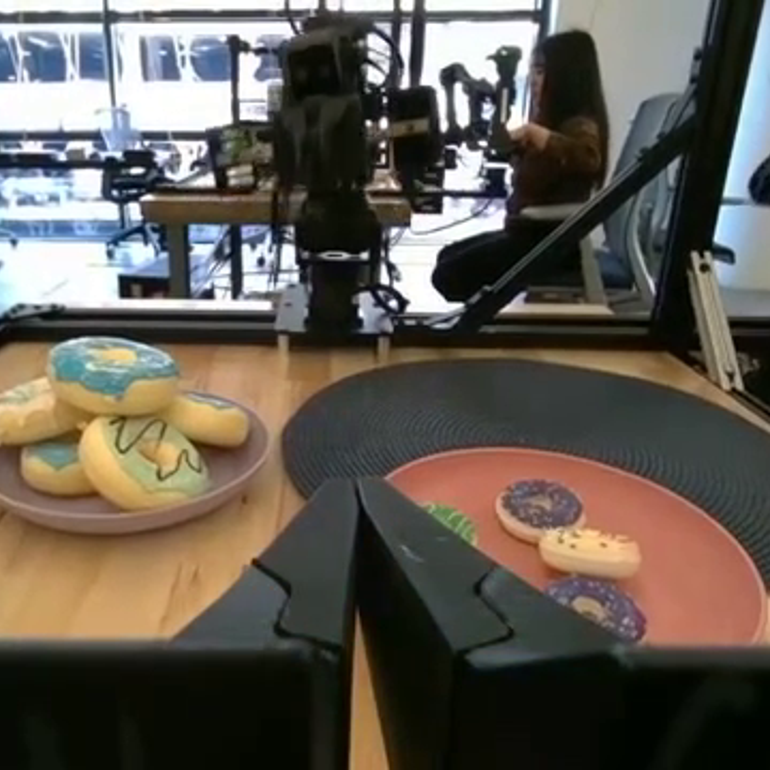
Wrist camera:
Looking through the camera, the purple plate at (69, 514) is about 0.397 m away.
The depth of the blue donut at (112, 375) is 0.420 m.
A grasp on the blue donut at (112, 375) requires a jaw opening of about 0.076 m.
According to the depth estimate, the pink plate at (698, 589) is 0.347 m from the camera.
